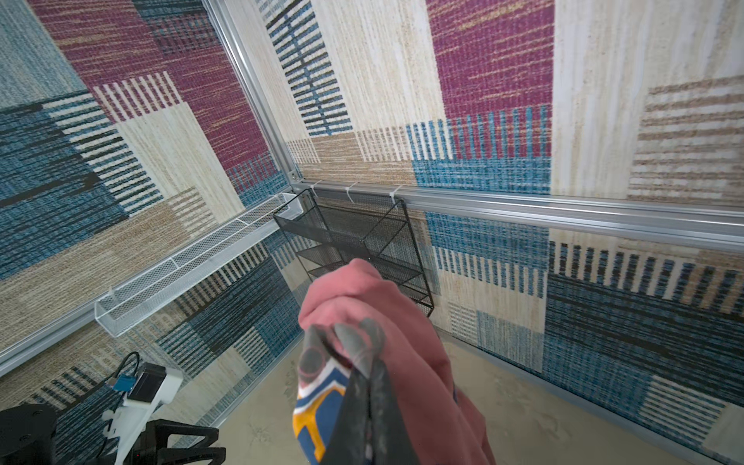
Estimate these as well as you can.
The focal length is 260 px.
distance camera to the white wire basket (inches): 20.4
